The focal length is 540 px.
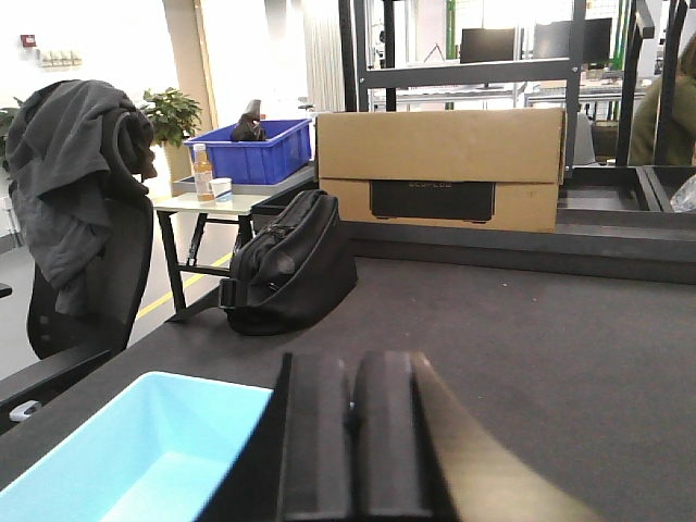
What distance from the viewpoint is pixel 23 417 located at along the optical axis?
984 mm

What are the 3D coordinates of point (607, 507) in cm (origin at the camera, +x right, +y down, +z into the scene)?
(24.1, 24.6, 50.6)

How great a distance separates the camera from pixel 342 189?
1115 millimetres

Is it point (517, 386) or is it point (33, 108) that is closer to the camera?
point (517, 386)

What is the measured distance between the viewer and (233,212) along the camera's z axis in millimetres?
1697

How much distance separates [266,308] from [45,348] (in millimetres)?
987

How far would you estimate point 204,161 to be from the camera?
5.895 ft

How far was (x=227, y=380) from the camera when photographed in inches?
29.62

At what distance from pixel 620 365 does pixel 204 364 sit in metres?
0.575

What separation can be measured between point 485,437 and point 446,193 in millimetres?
983

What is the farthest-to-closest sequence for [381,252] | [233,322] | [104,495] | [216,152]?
[216,152], [381,252], [233,322], [104,495]

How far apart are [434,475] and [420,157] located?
0.992m

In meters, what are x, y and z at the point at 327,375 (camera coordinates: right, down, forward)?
(-0.004, 0.024, 0.099)

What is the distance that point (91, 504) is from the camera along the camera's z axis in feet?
1.689

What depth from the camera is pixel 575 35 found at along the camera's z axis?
53.46 inches

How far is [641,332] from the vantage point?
79.0 cm

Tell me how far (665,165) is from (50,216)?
73.17 inches

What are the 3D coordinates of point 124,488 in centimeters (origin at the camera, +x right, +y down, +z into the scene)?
(-23.0, 25.1, 55.4)

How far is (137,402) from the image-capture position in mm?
572

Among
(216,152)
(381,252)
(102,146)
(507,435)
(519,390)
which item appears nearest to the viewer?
(507,435)

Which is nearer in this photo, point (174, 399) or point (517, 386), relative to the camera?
point (174, 399)

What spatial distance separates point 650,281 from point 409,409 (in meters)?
0.994

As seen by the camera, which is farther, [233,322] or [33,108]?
[33,108]
